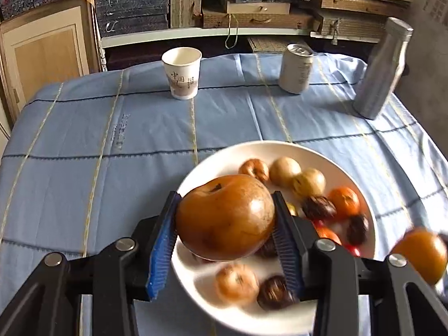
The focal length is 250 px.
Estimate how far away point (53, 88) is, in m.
0.479
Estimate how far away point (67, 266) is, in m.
0.064
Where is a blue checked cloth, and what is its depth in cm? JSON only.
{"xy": [67, 153], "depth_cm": 36.1}
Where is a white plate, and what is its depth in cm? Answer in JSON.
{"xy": [228, 318], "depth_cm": 19.0}
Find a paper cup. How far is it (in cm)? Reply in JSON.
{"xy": [182, 73], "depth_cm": 42.1}
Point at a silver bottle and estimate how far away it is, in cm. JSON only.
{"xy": [383, 69], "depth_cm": 38.2}
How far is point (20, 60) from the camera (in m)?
0.926
